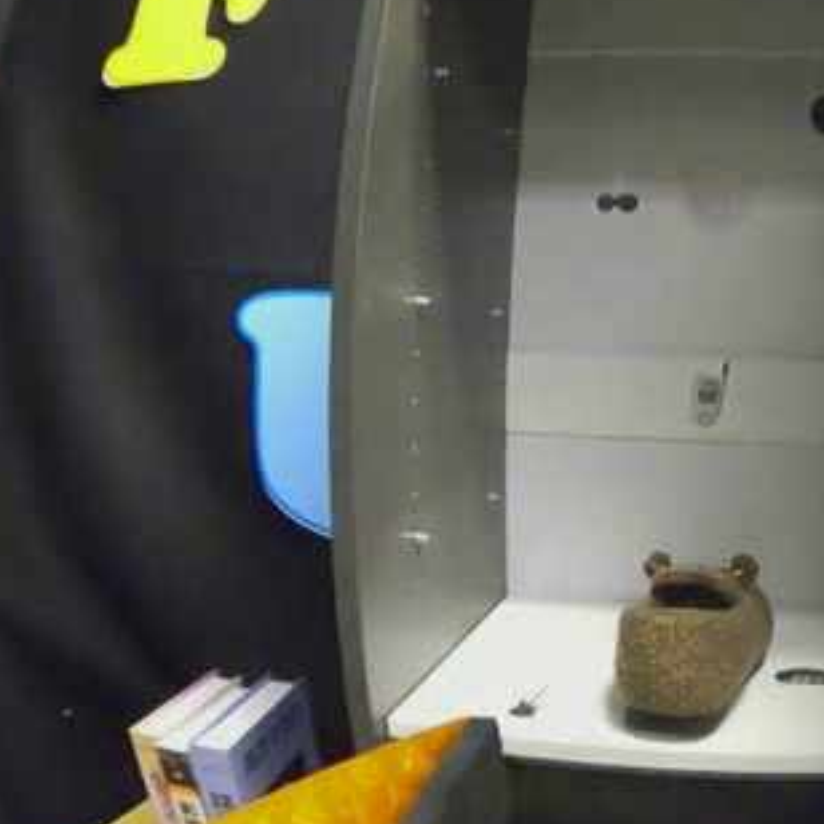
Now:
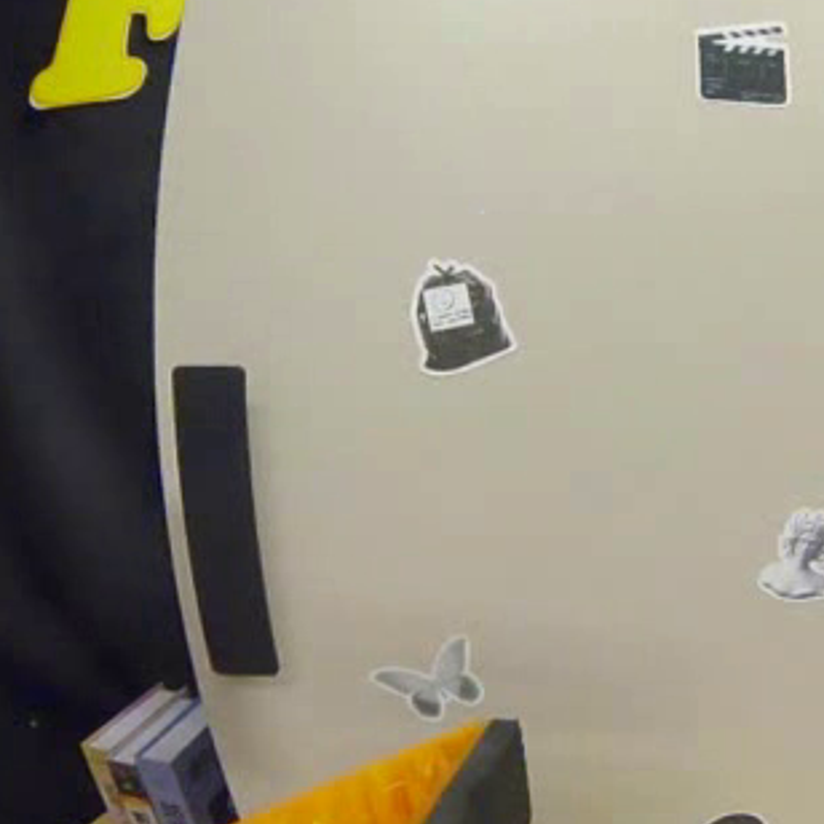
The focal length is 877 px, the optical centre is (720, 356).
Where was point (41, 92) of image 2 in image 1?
[115, 70]
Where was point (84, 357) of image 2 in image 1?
[150, 337]
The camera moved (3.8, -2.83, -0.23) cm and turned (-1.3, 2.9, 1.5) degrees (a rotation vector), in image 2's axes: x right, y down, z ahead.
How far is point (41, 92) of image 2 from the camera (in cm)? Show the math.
In image 1: (115, 70)
Lens distortion: too large to triangulate
Depth by eye: about 79.8 cm
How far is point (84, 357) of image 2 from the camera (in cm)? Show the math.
In image 1: (150, 337)
Lens distortion: too large to triangulate
Depth by eye: about 83.7 cm
